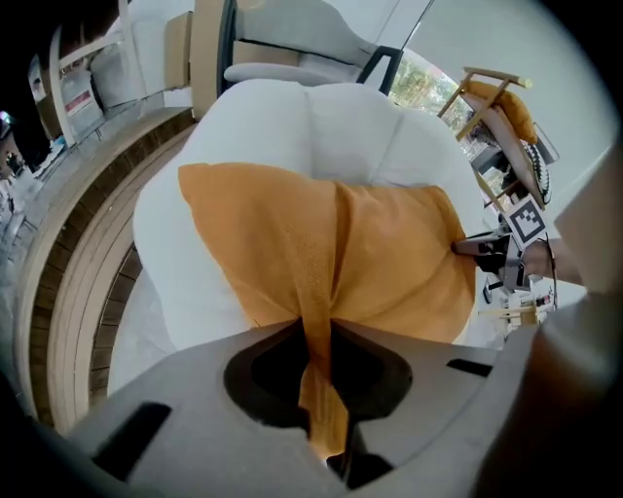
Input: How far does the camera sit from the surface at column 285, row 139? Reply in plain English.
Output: The surface at column 285, row 139 has a depth from the camera of 20.2 cm.
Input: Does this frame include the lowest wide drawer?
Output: no
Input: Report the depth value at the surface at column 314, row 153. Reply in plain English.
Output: Relative to the camera, the surface at column 314, row 153 sits at a depth of 26.6 cm.
